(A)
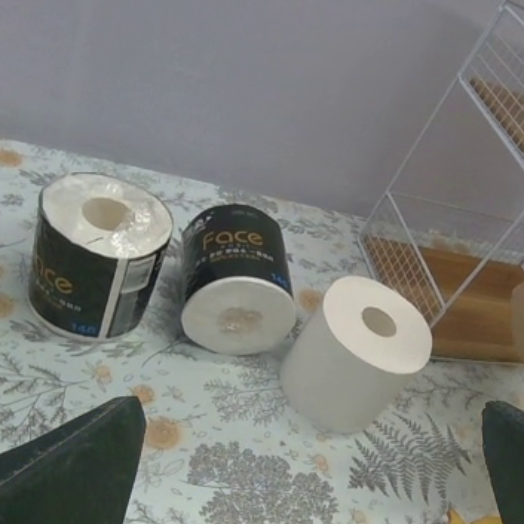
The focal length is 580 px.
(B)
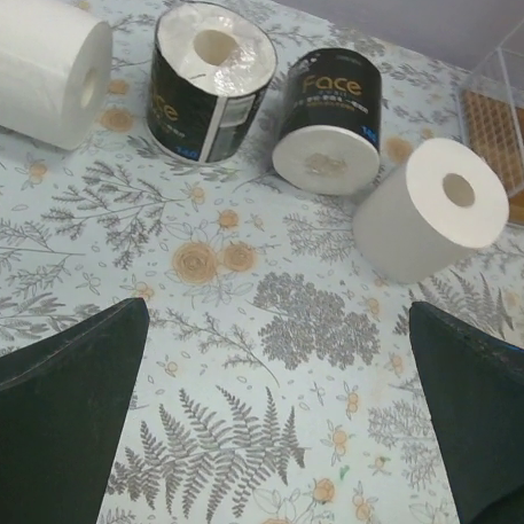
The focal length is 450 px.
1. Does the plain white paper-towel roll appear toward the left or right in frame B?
right
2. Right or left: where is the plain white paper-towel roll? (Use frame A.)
right
